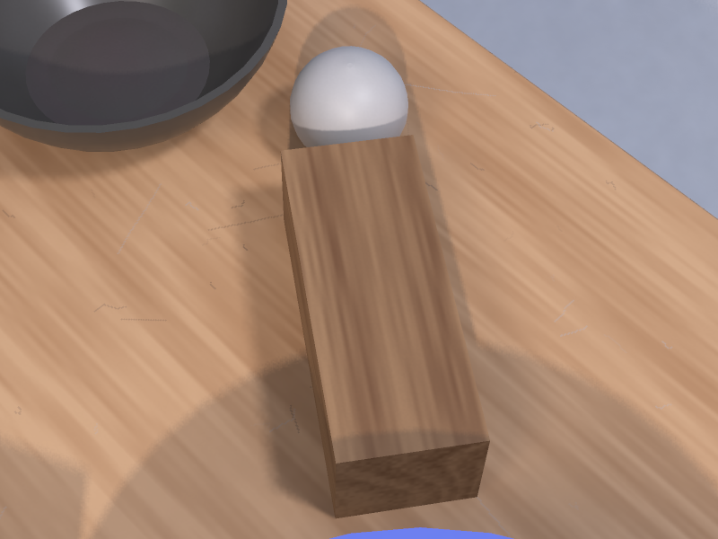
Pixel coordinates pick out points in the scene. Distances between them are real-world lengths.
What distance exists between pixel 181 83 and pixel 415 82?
84 mm

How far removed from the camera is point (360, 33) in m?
0.485

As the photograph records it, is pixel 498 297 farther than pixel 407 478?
Yes

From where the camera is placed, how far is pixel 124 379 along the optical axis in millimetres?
402

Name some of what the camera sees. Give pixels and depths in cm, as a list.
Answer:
- block (380, 329): 37.1 cm

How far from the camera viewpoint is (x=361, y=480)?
1.176ft

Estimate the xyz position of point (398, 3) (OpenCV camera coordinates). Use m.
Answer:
(0.015, -0.101, 0.494)

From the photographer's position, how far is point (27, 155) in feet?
1.476

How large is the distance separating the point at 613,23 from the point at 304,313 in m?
1.218

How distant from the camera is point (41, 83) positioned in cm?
46.3

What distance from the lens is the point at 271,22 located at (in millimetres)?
438

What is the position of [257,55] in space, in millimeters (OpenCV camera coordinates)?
(-33, -69, 422)

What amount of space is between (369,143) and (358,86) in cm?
2.2

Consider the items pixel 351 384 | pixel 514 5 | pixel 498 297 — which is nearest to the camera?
pixel 351 384

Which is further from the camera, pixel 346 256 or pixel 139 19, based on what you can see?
pixel 139 19

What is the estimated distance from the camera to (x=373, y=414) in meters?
0.355

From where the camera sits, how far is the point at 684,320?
0.418 m

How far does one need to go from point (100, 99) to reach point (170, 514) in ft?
0.520
